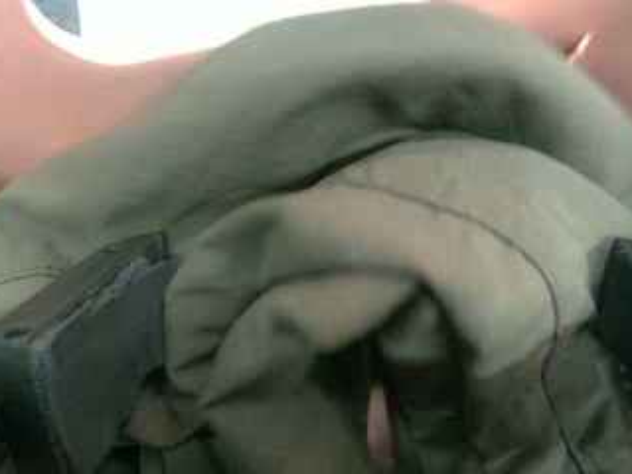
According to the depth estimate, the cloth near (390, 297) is 7.1 cm from the camera.
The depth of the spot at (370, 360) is 8.7 cm.
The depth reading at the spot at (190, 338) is 8.8 cm.
